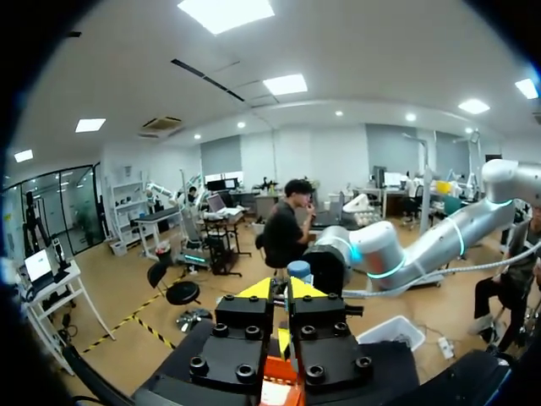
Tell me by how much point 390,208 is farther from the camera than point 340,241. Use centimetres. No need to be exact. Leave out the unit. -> 392
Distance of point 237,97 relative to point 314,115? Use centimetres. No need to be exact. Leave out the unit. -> 188
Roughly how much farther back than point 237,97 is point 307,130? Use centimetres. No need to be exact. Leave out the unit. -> 188
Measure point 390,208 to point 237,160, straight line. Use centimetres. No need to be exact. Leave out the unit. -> 472
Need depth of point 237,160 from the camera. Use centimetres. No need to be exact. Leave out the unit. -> 529
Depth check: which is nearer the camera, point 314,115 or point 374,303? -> point 374,303
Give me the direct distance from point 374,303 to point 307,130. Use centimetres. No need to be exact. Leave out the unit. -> 434
